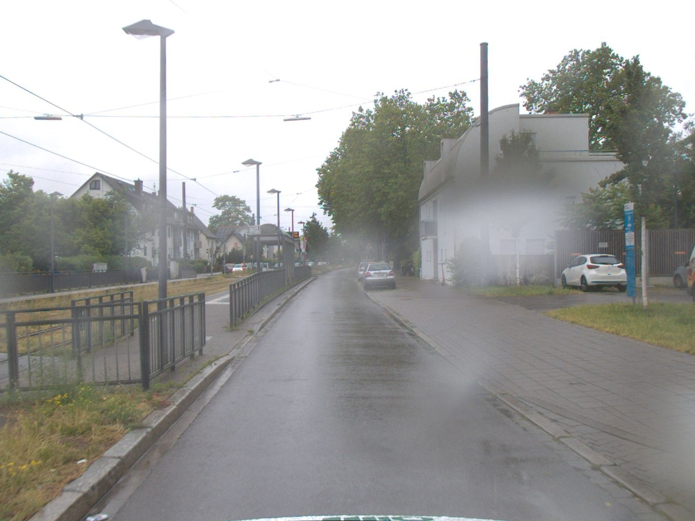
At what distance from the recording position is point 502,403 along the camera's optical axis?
797cm

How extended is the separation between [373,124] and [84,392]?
54.7 m

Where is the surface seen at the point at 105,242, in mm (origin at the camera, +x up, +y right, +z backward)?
(1551, -21340, -61594)

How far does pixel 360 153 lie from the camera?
197 feet

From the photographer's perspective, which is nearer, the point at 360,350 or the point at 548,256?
the point at 360,350

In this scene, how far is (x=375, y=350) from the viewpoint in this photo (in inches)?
491

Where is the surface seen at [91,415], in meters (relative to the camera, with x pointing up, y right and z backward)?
(-1.34, -2.32, -6.34)

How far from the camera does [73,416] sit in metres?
6.27

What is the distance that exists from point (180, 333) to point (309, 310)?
11.7 metres

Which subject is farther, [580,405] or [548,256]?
[548,256]

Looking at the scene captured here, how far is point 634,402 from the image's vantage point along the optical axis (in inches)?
298

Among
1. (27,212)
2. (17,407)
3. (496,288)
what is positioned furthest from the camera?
(27,212)

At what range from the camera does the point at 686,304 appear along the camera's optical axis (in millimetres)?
18203

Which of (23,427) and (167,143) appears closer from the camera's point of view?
(23,427)

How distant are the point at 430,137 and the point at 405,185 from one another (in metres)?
4.37

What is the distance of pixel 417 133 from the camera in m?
58.2

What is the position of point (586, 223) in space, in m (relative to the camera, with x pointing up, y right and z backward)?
(1.64, 11.09, -32.71)

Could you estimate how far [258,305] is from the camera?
20.6 metres

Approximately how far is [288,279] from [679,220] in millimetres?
20499

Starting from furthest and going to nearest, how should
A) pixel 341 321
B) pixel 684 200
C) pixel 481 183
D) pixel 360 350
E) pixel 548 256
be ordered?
pixel 684 200, pixel 548 256, pixel 481 183, pixel 341 321, pixel 360 350

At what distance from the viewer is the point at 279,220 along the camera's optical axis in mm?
33361

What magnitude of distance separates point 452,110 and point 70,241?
1416 inches

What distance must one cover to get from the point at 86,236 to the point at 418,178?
95.6 feet
